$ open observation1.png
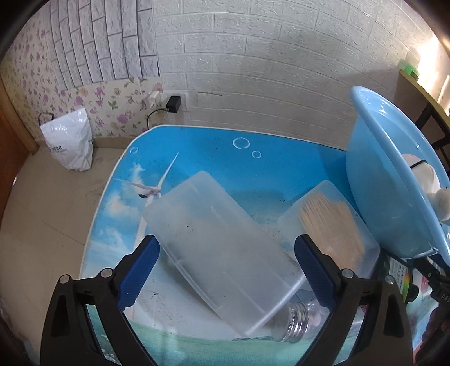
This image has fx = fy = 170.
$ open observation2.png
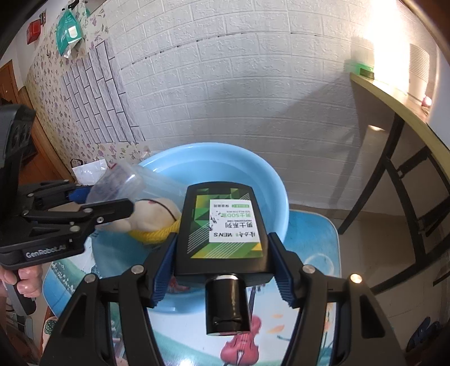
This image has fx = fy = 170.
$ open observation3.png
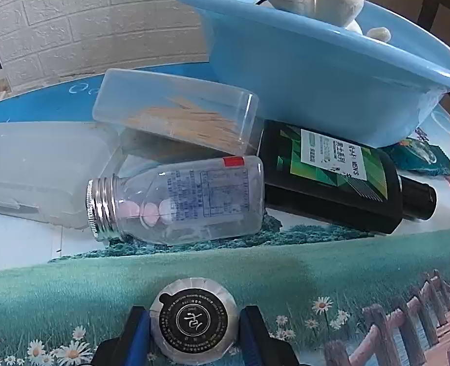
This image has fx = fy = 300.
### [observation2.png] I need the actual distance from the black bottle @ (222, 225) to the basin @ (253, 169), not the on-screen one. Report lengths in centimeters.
The direct distance between the black bottle @ (222, 225) and the basin @ (253, 169) works out to 14.1 cm.

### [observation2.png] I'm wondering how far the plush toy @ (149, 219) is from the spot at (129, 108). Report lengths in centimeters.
Straight-line distance, the spot at (129, 108) to the plush toy @ (149, 219): 74.9 cm.

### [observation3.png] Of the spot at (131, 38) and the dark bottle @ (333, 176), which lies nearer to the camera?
Between the spot at (131, 38) and the dark bottle @ (333, 176), the one more in the foreground is the dark bottle @ (333, 176).

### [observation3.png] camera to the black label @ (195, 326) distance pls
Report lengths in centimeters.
Measured from the camera, the black label @ (195, 326) is 11.3 cm away.

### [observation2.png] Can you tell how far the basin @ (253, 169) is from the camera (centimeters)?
Seen from the camera, the basin @ (253, 169) lies at a depth of 23.9 cm.

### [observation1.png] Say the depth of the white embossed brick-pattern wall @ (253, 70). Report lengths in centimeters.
The camera is separated from the white embossed brick-pattern wall @ (253, 70) by 47.9 cm.

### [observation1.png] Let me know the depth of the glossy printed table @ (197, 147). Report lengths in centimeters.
The camera is separated from the glossy printed table @ (197, 147) by 18.9 cm.

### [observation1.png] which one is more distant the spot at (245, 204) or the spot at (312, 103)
From the camera's viewpoint, the farther of the spot at (245, 204) and the spot at (312, 103) is the spot at (312, 103).

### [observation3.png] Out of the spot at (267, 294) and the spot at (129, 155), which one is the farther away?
Depth comparison of the spot at (267, 294) and the spot at (129, 155): the farther is the spot at (129, 155).

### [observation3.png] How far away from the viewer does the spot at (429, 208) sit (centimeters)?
The estimated depth of the spot at (429, 208) from the camera is 16.1 cm.

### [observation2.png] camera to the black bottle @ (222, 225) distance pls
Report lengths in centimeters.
From where the picture was taken, the black bottle @ (222, 225) is about 11.6 cm away.

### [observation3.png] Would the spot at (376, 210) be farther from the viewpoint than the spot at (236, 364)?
Yes.

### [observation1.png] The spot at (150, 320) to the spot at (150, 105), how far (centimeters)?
The distance separating the spot at (150, 320) and the spot at (150, 105) is roughly 67.7 cm.

